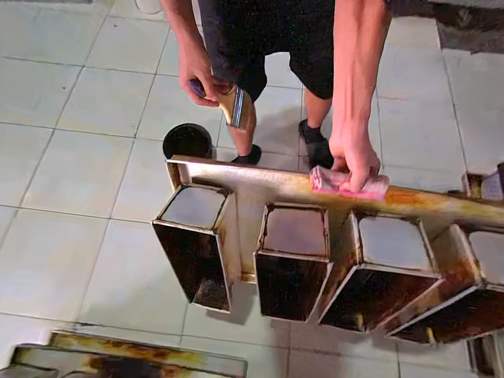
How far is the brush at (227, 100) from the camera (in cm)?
55.1
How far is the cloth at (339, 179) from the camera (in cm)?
41.6
